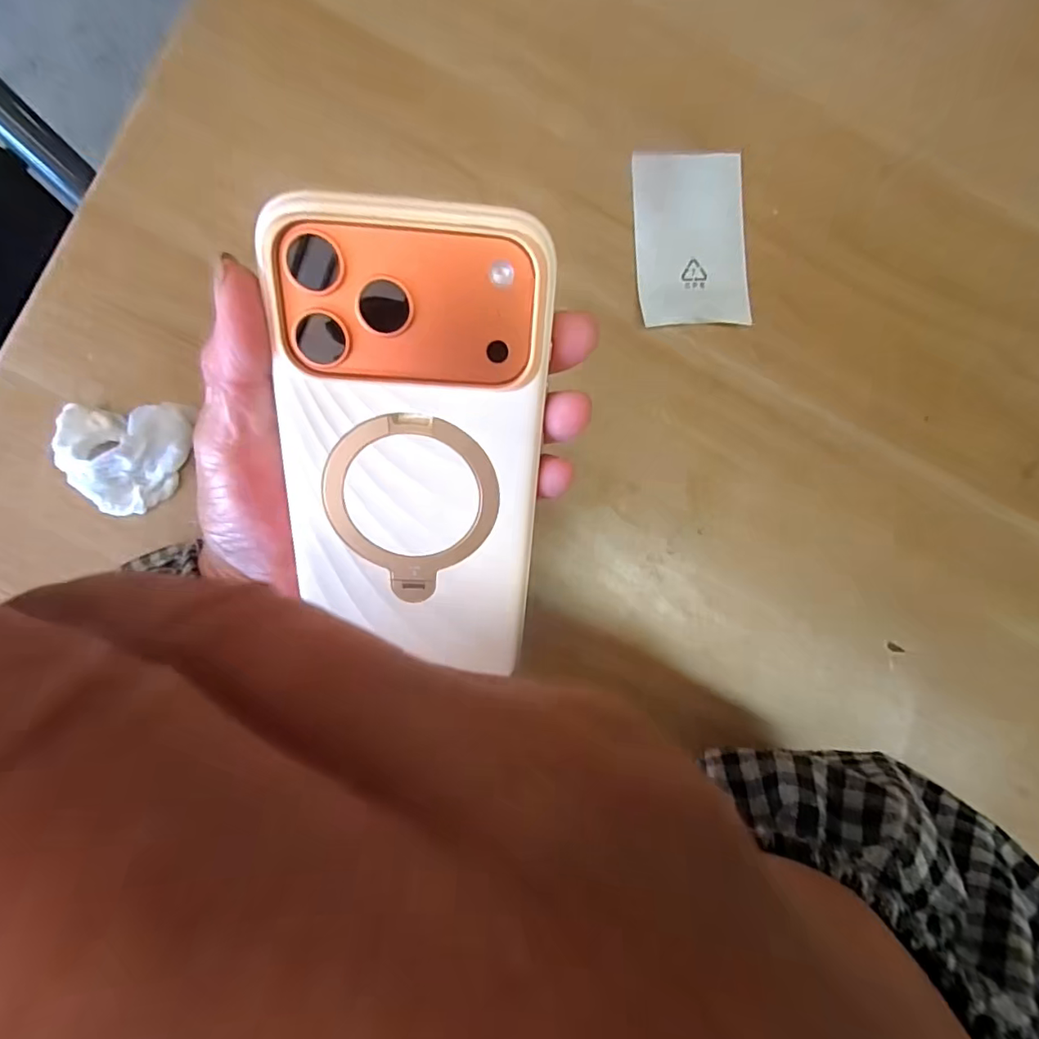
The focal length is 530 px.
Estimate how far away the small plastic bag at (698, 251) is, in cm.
26.4
